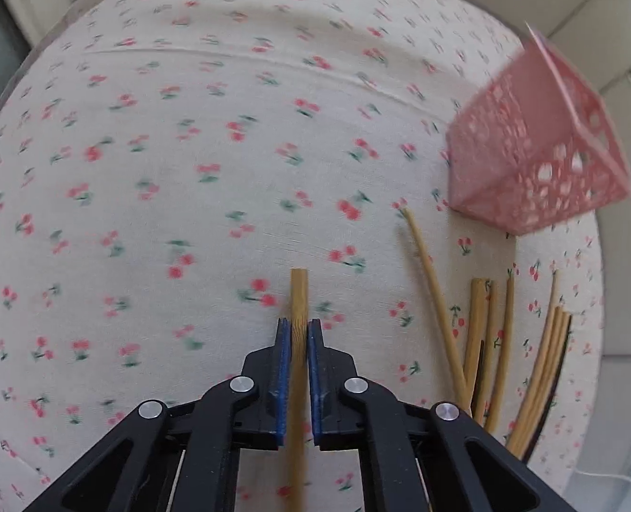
Any idea how far the spot at pixel (483, 227) is from the chopstick at (299, 308)? Reply in plain English.
The direct distance between the spot at pixel (483, 227) and the chopstick at (299, 308) works out to 147mm.
Is the distance from the camera to the spot at pixel (483, 227) greater than the distance to the chopstick at (299, 308)?
yes
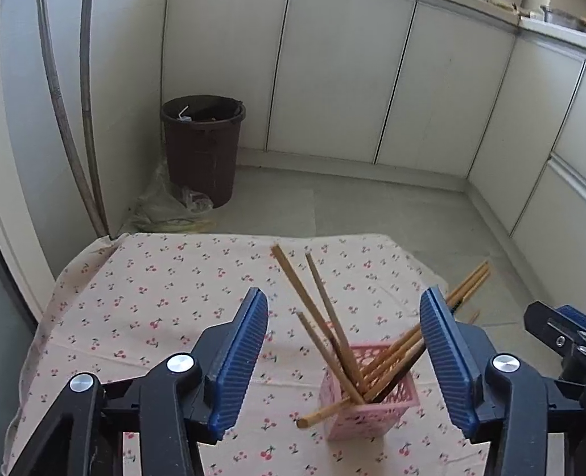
Any idea how far the brown waste bin at (204, 151) is from the cherry-print cloth at (164, 294)? Reply in plain English.
The direct distance between the brown waste bin at (204, 151) and the cherry-print cloth at (164, 294) works out to 566mm.
Is the distance from the camera to the brown waste bin at (204, 151) greater than the distance to the cherry-print cloth at (164, 294)?
yes
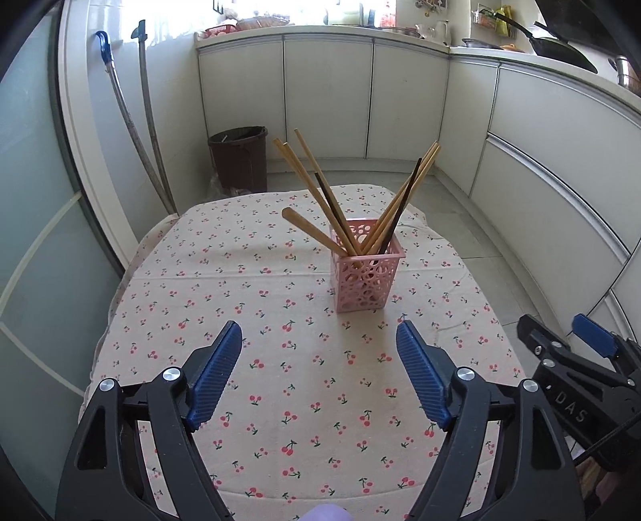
Any idea how far the cloth at (248, 289) is from the pink holder at (365, 277)? Reply in plain English.
The direct distance between the cloth at (248, 289) and the pink holder at (365, 277) works out to 177mm.
Is the distance from the camera to the spot at pixel (380, 432) greater than the distance to the pink holder at (365, 277)?
no
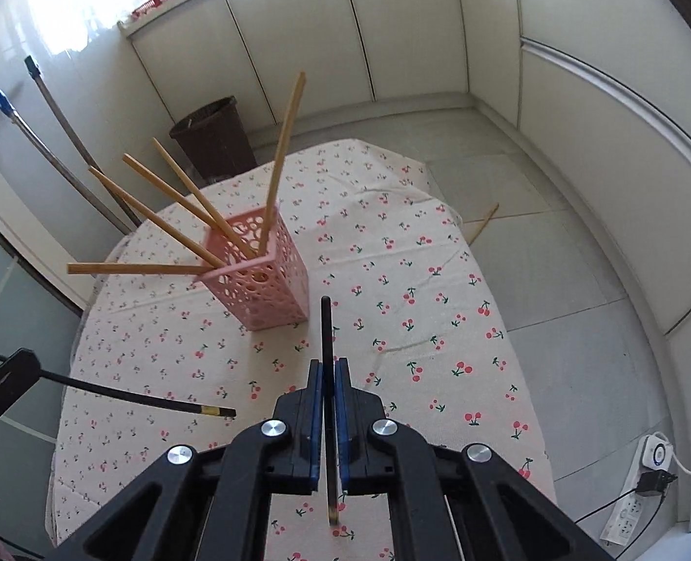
Any idea how far the spot at pixel (314, 79) is from the spot at pixel (426, 206)? Reply in plain English.
The direct distance between the spot at pixel (314, 79) and the spot at pixel (426, 206) works out to 914mm.
Is the distance from the camera to the wooden chopstick at (485, 222) greater than the distance to the pink perforated holder at (261, 276)?
yes
